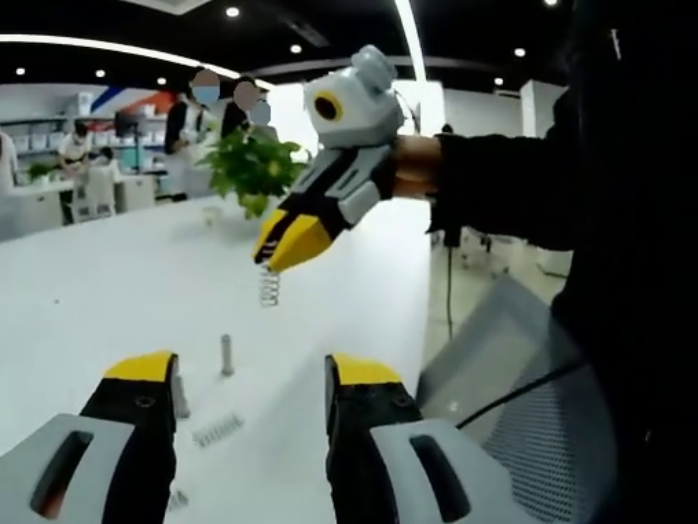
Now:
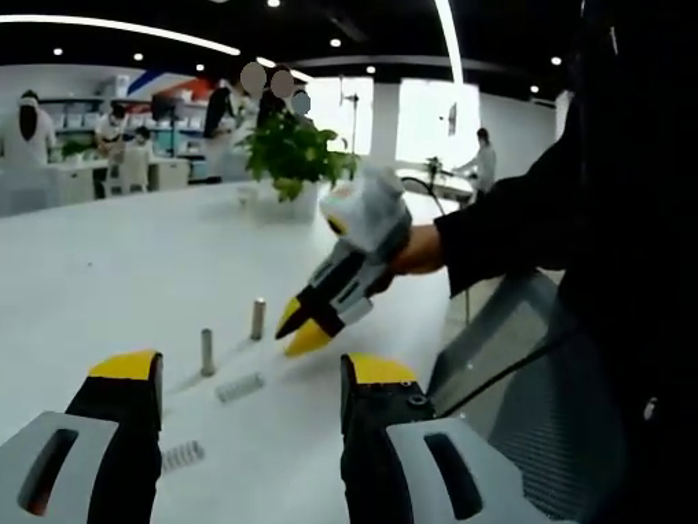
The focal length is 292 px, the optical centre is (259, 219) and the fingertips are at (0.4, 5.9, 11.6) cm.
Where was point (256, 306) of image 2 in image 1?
[225, 339]
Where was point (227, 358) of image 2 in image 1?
[201, 398]
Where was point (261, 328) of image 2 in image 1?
[232, 361]
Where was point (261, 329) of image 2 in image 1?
[232, 362]
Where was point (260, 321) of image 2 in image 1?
[230, 354]
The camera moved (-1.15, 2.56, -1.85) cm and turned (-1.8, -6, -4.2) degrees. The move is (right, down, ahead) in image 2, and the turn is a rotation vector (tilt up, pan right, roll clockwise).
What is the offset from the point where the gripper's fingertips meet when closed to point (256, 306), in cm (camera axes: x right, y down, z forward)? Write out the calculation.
Match in image 1: (225, 339)
Lens distortion: too large to triangulate
Estimated depth ≈ 34.5 cm
Right of the camera ≈ -0.4 cm
Down from the camera ≈ 10.6 cm
Offset = (right, down, depth) - fingertips = (-0.4, 10.6, 34.5) - (0.4, 5.9, 11.6) = (-0.8, 4.7, 22.9) cm
Would closing now pinch that exact spot? no
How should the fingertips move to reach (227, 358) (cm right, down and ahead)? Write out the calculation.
Match in image 1: (201, 398)
Lens distortion: too large to triangulate
Estimated depth ≈ 31.6 cm
Right of the camera ≈ -3.8 cm
Down from the camera ≈ 16.4 cm
Offset = (right, down, depth) - fingertips = (-3.8, 16.4, 31.6) - (0.4, 5.9, 11.6) = (-4.2, 10.5, 20.0) cm
Would closing now pinch that exact spot? no
